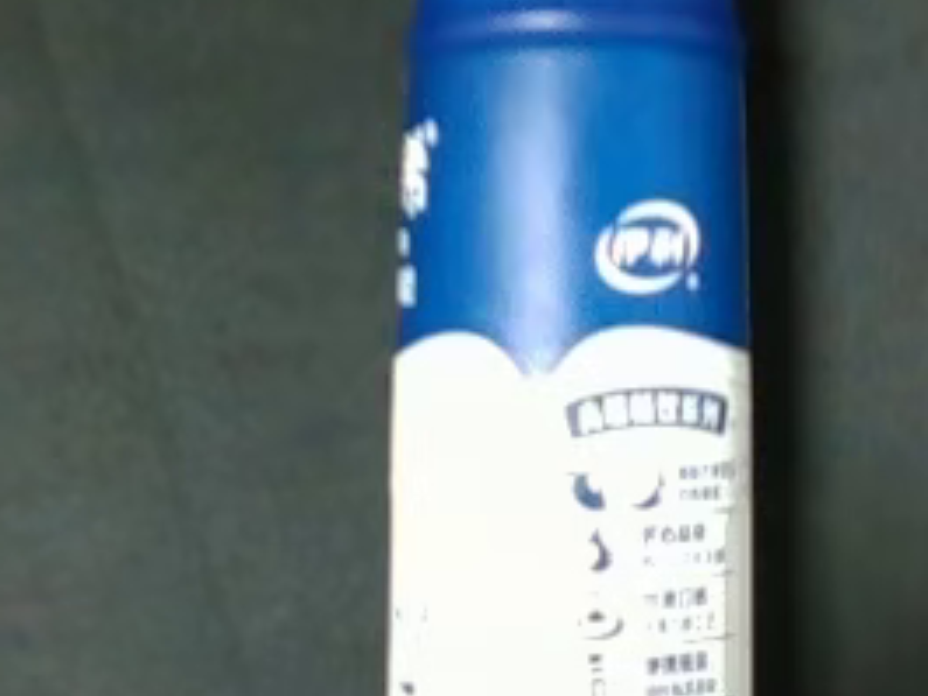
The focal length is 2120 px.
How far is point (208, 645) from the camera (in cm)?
32.4
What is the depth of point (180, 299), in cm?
32.3
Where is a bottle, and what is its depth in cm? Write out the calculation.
Pixel: (569, 645)
Opposite edges: (391, 457), (749, 458)
Apparent size = √((749 - 391)² + (458 - 457)²) = 358 px
Real size ≈ 4.8 cm
Distance from the camera = focal length × real size / apparent size = 2120 × 4.8 / 358 = 28.4 cm
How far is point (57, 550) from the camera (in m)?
0.324
